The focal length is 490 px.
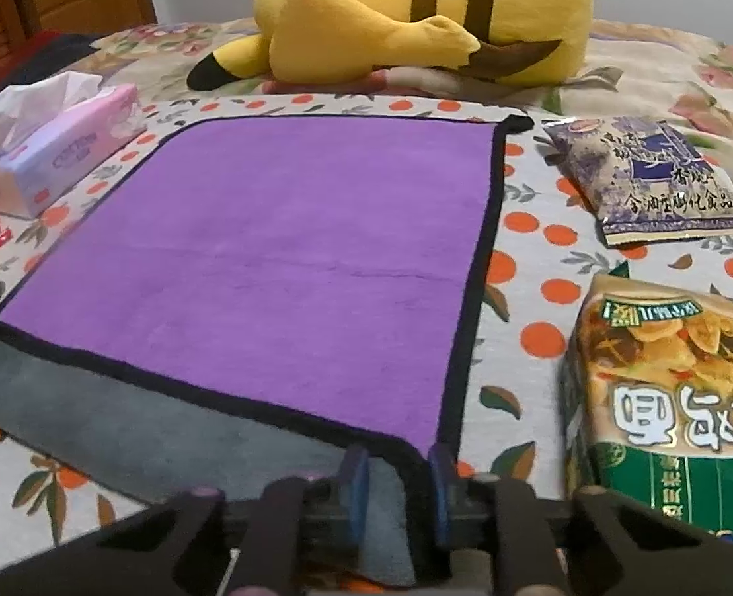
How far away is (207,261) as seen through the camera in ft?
0.88

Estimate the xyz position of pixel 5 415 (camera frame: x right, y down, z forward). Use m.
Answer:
(-0.180, 0.052, 0.188)

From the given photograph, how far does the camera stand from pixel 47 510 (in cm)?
16.4

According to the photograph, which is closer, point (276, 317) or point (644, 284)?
point (644, 284)

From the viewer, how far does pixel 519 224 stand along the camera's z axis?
10.66 inches

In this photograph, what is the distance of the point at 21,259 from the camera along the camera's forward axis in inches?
12.22

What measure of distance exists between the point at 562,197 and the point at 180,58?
0.70 metres

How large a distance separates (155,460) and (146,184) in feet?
0.83

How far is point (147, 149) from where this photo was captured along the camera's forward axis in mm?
412

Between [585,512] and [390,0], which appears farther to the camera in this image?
[390,0]

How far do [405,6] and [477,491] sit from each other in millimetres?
485

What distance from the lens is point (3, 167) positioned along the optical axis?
1.061 ft

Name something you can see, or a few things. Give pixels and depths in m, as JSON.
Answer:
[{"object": "bed", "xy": [728, 73], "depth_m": 0.524}]

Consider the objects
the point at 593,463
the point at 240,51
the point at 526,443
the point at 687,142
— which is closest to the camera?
the point at 593,463

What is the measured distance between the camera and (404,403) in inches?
7.42

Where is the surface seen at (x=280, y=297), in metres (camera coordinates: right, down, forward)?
(-0.042, -0.001, 0.240)

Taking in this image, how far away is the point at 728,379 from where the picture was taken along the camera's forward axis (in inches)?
5.35

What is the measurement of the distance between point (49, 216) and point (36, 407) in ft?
0.77
